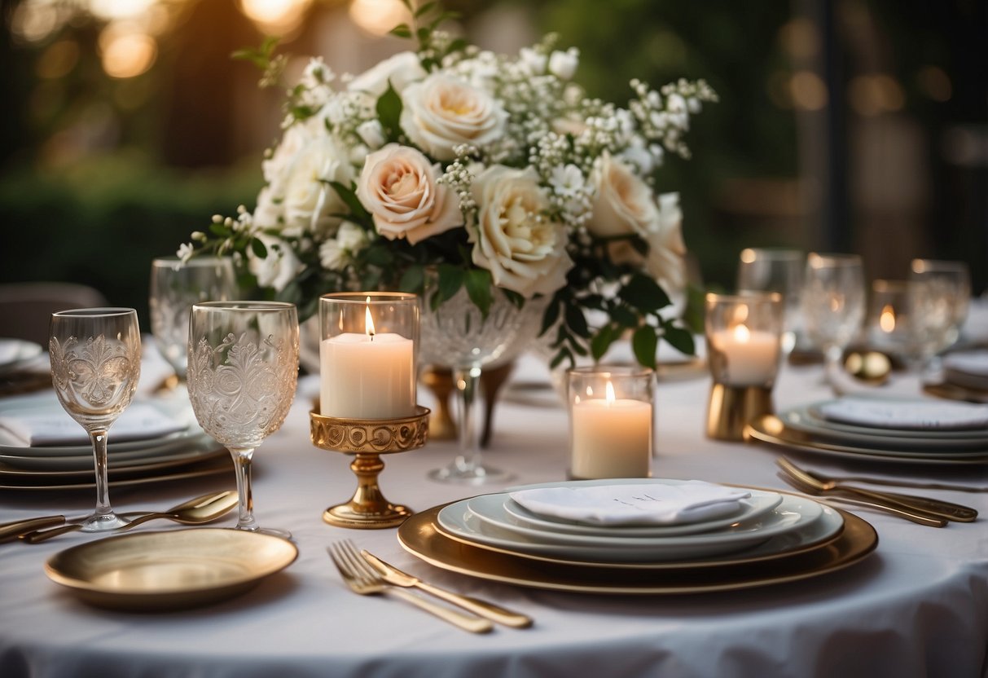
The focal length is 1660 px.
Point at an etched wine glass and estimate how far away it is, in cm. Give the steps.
Position in the image: (242, 380)
Opposite edges: (242, 301), (246, 529)
Span in pixels = sqrt((246 - 242)^2 + (529 - 301)^2) = 228 px
True span ≈ 16.8 cm
Distance from the camera = focal length * true span / span in pixels = 1660 * 16.8 / 228 = 122.3 cm
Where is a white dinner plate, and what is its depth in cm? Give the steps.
Position in the image: (630, 546)
Opposite edges: (445, 530), (819, 516)
Span in pixels = sqrt((819 - 445)^2 + (530 - 516)^2) = 374 px
True span ≈ 25.3 cm
Distance from the camera = focal length * true span / span in pixels = 1660 * 25.3 / 374 = 112.3 cm
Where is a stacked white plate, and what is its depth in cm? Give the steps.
Position in the image: (641, 541)
Opposite edges: (440, 529), (840, 529)
Span in pixels = 840 - 440 = 400 px
True span ≈ 27.4 cm
Distance from the camera = focal length * true span / span in pixels = 1660 * 27.4 / 400 = 113.7 cm
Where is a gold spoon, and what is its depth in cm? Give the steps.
Position in the image: (175, 513)
Opposite edges: (23, 539), (236, 501)
Span in pixels = sqrt((236 - 23)^2 + (539 - 501)^2) = 216 px
True span ≈ 17.0 cm
Distance from the camera = focal length * true span / span in pixels = 1660 * 17.0 / 216 = 130.6 cm
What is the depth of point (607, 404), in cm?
138.2
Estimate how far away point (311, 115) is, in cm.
157.7
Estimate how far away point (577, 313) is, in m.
1.532
